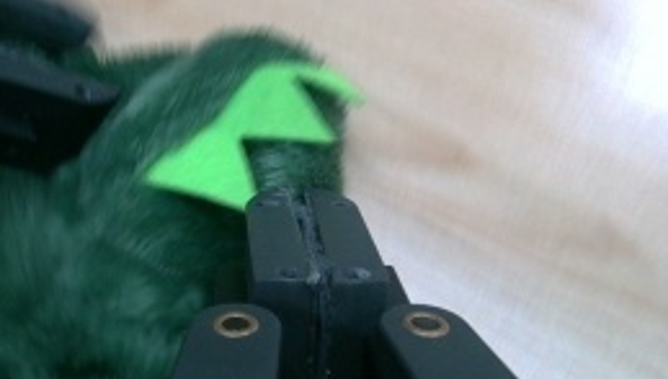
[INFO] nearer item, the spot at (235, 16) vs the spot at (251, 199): the spot at (251, 199)
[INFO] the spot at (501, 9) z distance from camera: 154 mm
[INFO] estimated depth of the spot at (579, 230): 128 mm
